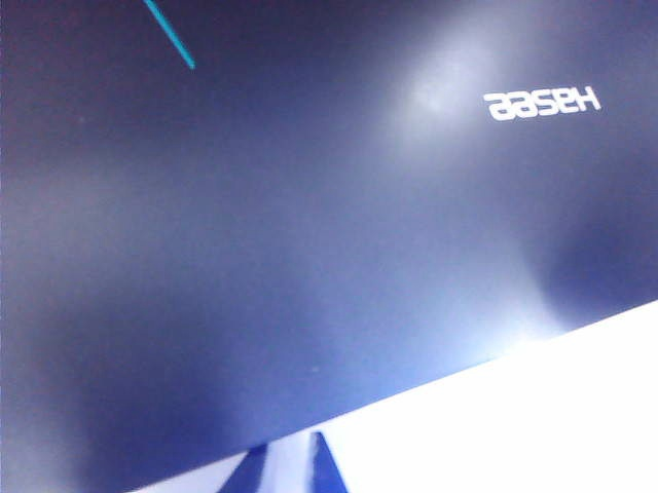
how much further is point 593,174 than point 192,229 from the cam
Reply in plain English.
By about 5.1 centimeters.
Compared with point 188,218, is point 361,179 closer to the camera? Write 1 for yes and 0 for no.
0
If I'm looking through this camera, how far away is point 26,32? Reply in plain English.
11.8 centimeters.
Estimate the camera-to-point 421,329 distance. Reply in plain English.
12.4 centimeters, roughly.
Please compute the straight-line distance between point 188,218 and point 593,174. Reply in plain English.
My estimate is 13.7 centimeters.
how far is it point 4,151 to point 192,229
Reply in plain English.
Around 4.5 centimeters, point to point.
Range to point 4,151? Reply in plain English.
About 10.7 centimeters from the camera.
